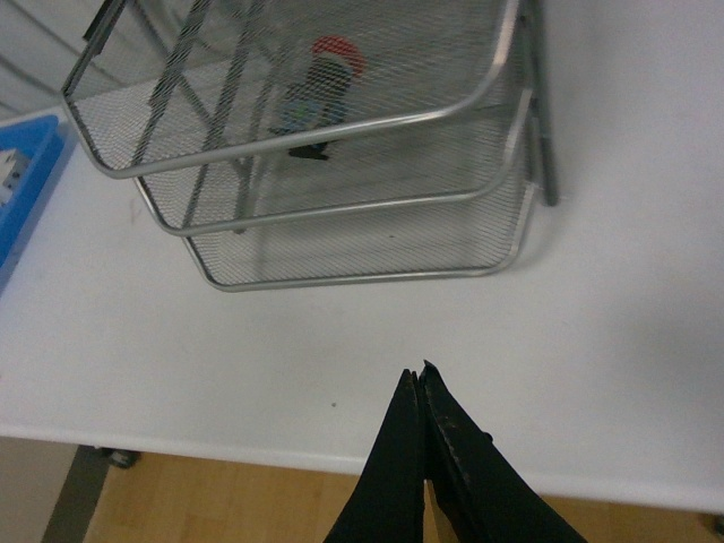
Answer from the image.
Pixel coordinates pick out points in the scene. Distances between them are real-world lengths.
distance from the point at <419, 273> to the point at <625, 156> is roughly 173 mm
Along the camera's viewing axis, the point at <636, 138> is 331 mm out.
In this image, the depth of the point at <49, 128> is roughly 605 mm.
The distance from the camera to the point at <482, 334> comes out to 309 mm.
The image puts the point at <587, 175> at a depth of 332 mm.
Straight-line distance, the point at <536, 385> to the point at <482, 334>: 48 mm.
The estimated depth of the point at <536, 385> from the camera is 284 mm.
